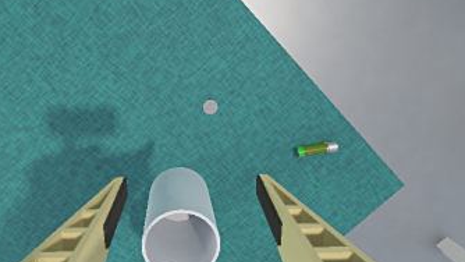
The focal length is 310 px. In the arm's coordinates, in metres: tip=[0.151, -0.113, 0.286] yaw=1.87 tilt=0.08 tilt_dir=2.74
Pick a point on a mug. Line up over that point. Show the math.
Mug: at (180, 233)
Going straight down, the gripper lands at: (179, 93)
Offset right in the image: about -0.005 m
Offset up in the image: about -0.169 m
Image right, in the arm's axes = (cos(yaw), sin(yaw)) = (cos(1.87), sin(1.87)) = (-0.295, 0.956)
Image up, in the arm's axes = (-sin(yaw), cos(yaw)) = (-0.956, -0.295)
Move = offset right * image right + offset up * image up = -0.005 * (-0.295, 0.956) + (-0.169) * (-0.956, -0.295) = (0.163, 0.045) m
Target = tip + move = (0.151, -0.113) + (0.163, 0.045) = (0.314, -0.068) m
Distance to move = sqrt(0.163^2 + 0.045^2) = 0.169 m
Lined up to begin with (within 0.02 m)? 0.169 >= 0.02, so no
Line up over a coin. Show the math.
Coin: at (209, 106)
Going straight down, the gripper lands at: (179, 93)
Offset right in the image: about 0.037 m
Offset up in the image: about -0.017 m
Image right, in the arm's axes = (cos(yaw), sin(yaw)) = (cos(1.87), sin(1.87)) = (-0.295, 0.956)
Image up, in the arm's axes = (-sin(yaw), cos(yaw)) = (-0.956, -0.295)
Move = offset right * image right + offset up * image up = 0.037 * (-0.295, 0.956) + (-0.017) * (-0.956, -0.295) = (0.005, 0.040) m
Target = tip + move = (0.151, -0.113) + (0.005, 0.040) = (0.156, -0.073) m
Distance to move = sqrt(0.005^2 + 0.040^2) = 0.040 m
Lined up to begin with (within 0.02 m)? 0.040 >= 0.02, so no
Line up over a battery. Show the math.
Battery: at (316, 149)
Going straight down, the gripper lands at: (179, 93)
Offset right in the image: about 0.170 m
Offset up in the image: about -0.074 m
Image right, in the arm's axes = (cos(yaw), sin(yaw)) = (cos(1.87), sin(1.87)) = (-0.295, 0.956)
Image up, in the arm's axes = (-sin(yaw), cos(yaw)) = (-0.956, -0.295)
Move = offset right * image right + offset up * image up = 0.170 * (-0.295, 0.956) + (-0.074) * (-0.956, -0.295) = (0.021, 0.184) m
Target = tip + move = (0.151, -0.113) + (0.021, 0.184) = (0.172, 0.071) m
Distance to move = sqrt(0.021^2 + 0.184^2) = 0.185 m
Lined up to begin with (within 0.02 m)? 0.185 >= 0.02, so no
